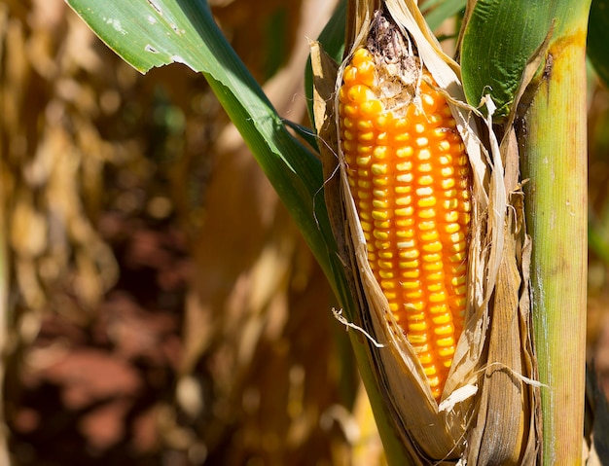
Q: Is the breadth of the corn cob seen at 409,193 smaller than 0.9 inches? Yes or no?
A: No
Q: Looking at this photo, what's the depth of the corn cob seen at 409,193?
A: The depth is 379 millimeters.
